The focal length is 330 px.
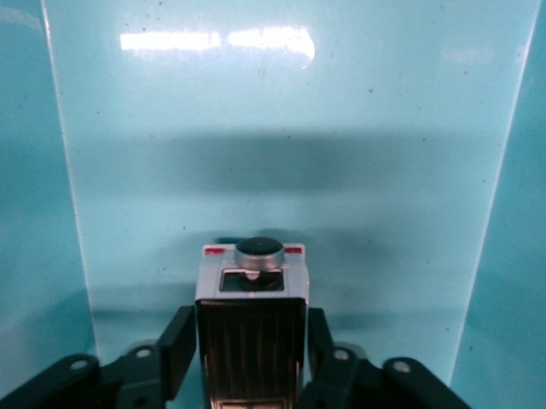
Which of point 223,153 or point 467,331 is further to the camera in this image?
point 467,331

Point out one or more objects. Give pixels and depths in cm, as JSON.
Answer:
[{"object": "white jeep toy", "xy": [252, 298], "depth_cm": 13.4}, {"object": "bin", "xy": [282, 169], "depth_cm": 16.4}]

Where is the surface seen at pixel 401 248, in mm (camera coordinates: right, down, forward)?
(69, 23, 180)

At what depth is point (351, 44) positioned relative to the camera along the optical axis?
148 mm

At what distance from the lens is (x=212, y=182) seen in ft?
0.54

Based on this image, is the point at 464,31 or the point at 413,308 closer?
the point at 464,31

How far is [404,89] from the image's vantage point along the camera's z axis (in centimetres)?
15.5

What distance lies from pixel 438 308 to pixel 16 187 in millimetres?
219

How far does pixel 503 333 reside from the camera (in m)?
0.17

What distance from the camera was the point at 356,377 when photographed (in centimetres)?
10.5

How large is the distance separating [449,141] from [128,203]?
0.16 m

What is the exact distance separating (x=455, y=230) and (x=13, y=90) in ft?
0.70

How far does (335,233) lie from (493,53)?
4.42 inches

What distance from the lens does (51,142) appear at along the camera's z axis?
14.8 cm

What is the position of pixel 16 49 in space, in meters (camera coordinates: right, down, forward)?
(-0.101, -0.061, 0.128)

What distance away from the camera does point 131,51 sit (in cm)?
14.4

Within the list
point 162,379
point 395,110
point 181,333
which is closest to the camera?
point 162,379

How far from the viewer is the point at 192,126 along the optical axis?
0.511 ft
